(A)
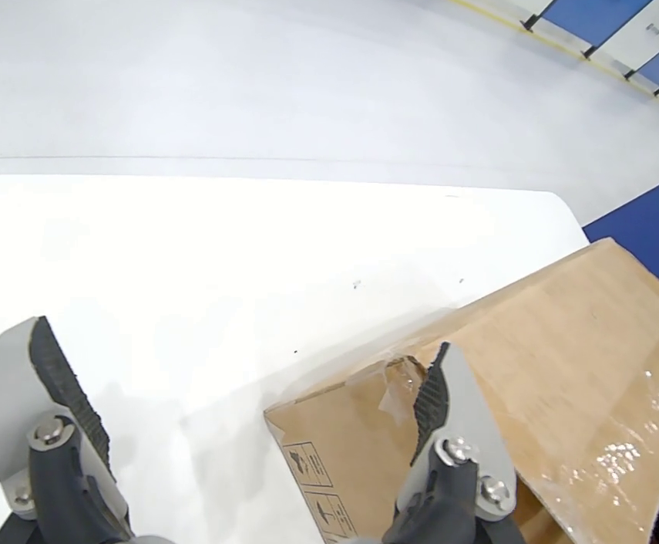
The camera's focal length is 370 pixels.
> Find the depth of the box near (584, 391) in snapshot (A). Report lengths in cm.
Looks like 20.1 centimetres.
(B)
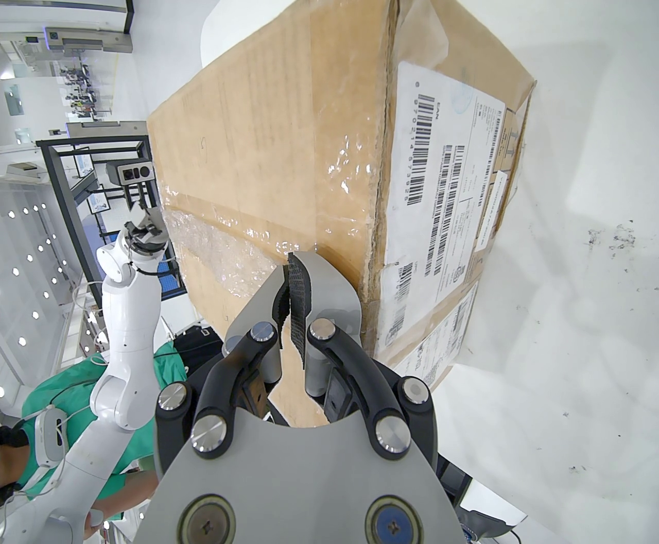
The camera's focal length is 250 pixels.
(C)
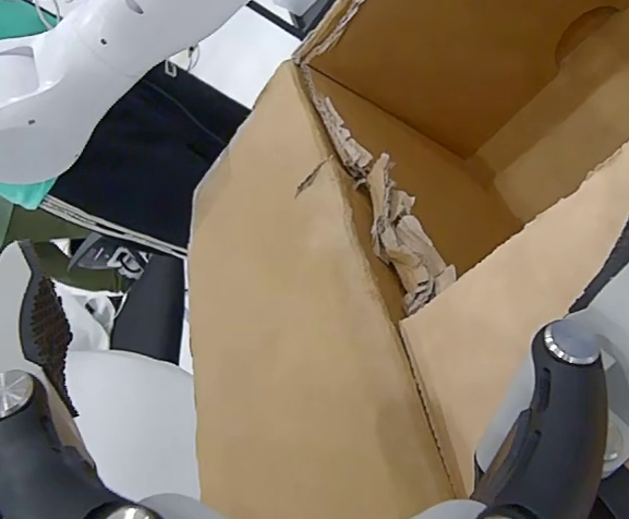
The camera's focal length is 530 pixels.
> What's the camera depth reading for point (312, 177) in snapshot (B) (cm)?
9.2 centimetres, roughly.
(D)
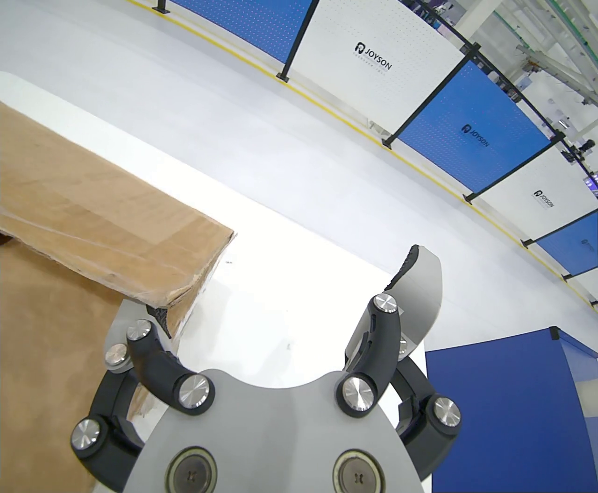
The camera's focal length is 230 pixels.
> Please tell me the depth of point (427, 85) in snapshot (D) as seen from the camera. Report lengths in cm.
210.8 centimetres, roughly.
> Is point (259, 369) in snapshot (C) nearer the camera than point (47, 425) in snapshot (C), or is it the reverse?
Point (47, 425) in snapshot (C) is closer.
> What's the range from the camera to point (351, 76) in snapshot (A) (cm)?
Close to 205.9 centimetres.
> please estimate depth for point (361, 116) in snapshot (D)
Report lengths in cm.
Somewhere near 258.9 centimetres.
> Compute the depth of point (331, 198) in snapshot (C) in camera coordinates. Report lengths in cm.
21.8 centimetres.
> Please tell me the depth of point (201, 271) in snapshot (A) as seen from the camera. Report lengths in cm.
31.6 centimetres or so.
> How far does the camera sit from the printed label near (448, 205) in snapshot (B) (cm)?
Roughly 9.8 centimetres from the viewpoint.
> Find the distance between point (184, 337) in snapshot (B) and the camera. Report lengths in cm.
Roughly 92.8 centimetres from the viewpoint.
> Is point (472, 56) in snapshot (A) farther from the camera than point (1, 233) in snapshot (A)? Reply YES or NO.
YES
